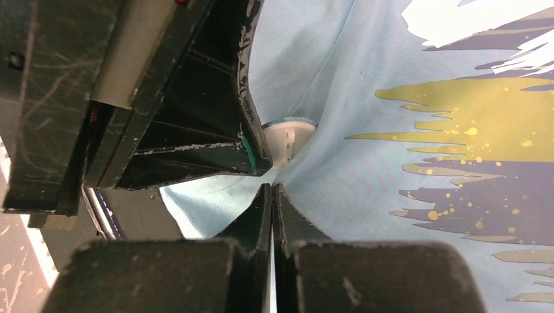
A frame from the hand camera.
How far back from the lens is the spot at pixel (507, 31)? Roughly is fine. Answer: 15 cm.
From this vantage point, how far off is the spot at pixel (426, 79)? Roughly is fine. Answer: 16 cm.
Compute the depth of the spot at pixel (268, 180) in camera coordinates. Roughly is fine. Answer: 17 cm.
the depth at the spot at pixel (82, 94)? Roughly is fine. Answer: 5 cm.
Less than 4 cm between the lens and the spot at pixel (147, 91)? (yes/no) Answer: No.
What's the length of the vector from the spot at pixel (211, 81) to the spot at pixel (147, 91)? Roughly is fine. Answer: 3 cm.
